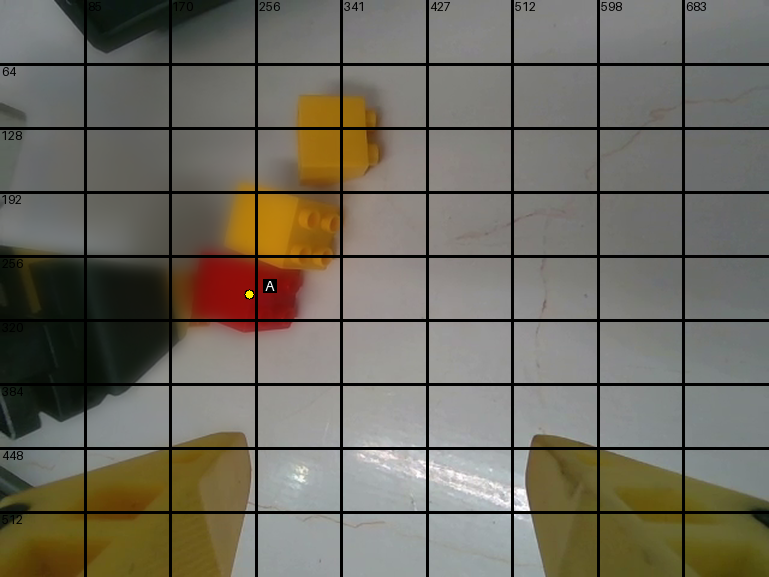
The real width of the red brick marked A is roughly 3.2 cm.
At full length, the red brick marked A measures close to 5.0 cm.
